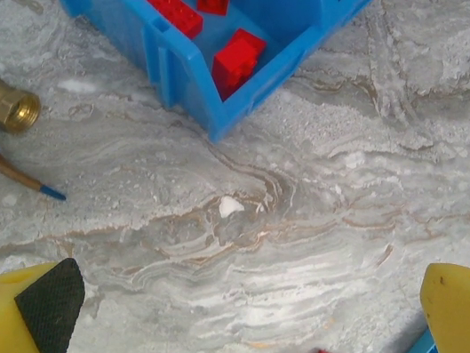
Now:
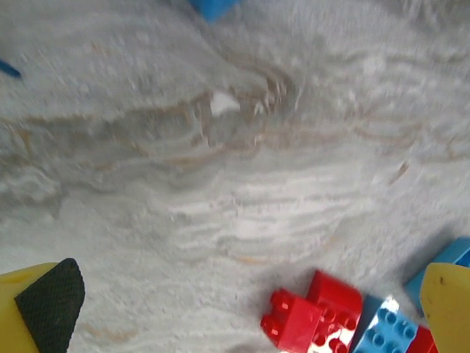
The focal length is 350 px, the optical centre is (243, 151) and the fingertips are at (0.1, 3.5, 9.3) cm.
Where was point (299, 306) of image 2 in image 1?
out of view
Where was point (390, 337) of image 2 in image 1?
out of view
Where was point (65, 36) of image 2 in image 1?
[98, 160]
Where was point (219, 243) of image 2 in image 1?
[232, 331]
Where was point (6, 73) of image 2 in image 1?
[53, 197]
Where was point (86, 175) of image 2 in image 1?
[119, 278]
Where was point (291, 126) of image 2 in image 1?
[288, 221]
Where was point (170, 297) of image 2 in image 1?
out of view
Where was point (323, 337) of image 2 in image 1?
out of view
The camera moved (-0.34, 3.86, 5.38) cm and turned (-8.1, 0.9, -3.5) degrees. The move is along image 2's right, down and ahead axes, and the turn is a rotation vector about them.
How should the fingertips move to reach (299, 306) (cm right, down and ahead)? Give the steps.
Match in image 1: out of view, so can't triangulate
Estimated depth: about 20.9 cm
Right of the camera = (x - centre x) * depth / focal length = (299 - 243) * 20.9 / 350 = 3.3 cm
Down from the camera = (y - centre y) * depth / focal length = (306 - 151) * 20.9 / 350 = 9.3 cm
From the fingertips = (right, down, depth) - fingertips = (3.3, 9.3, 20.9) - (0.1, 3.5, 9.3) = (3.2, 5.8, 11.6) cm
Between the fingers? no
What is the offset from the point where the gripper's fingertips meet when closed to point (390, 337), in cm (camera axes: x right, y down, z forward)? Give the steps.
Match in image 1: out of view, so can't triangulate
Estimated depth: about 22.9 cm
Right of the camera: about 9.8 cm
Down from the camera: about 12.3 cm
From the fingertips = (right, down, depth) - fingertips = (9.8, 12.3, 22.9) - (0.1, 3.5, 9.3) = (9.7, 8.8, 13.6) cm
Between the fingers? no
